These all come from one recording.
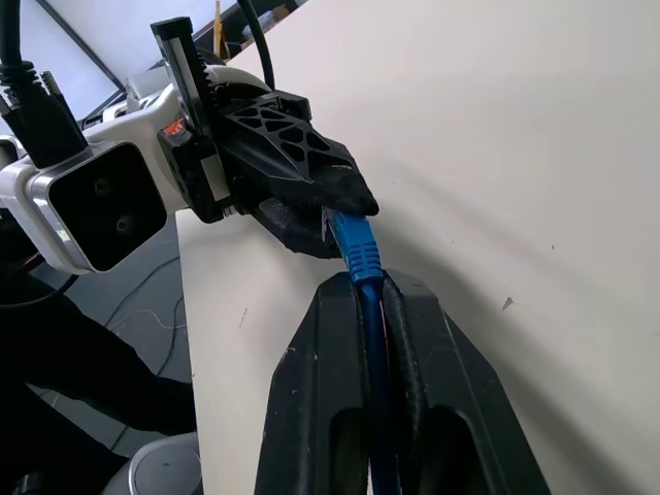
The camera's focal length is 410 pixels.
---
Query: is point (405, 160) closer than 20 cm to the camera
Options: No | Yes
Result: No
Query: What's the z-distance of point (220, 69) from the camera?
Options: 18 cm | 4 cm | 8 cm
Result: 18 cm
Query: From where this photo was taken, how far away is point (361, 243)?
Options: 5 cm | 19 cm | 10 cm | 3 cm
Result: 10 cm
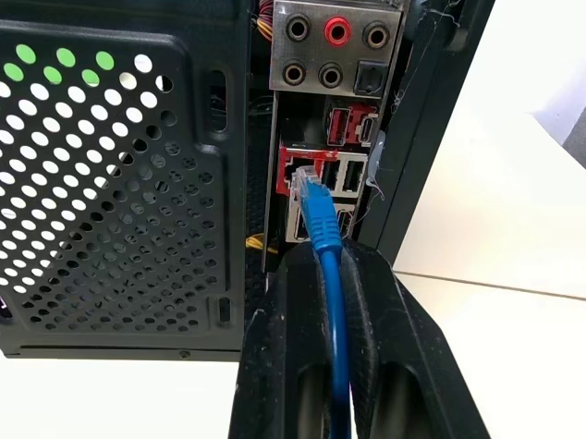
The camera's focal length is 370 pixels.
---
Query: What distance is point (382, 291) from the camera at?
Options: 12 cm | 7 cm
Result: 7 cm
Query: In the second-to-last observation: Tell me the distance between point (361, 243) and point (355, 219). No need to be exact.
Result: 1 cm
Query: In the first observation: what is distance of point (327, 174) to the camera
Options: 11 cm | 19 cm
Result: 11 cm
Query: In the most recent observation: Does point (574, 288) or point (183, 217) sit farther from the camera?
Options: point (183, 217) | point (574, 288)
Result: point (574, 288)
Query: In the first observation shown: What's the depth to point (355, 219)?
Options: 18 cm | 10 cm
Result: 10 cm
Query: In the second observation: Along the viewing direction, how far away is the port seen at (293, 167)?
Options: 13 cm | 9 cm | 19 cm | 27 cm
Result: 13 cm
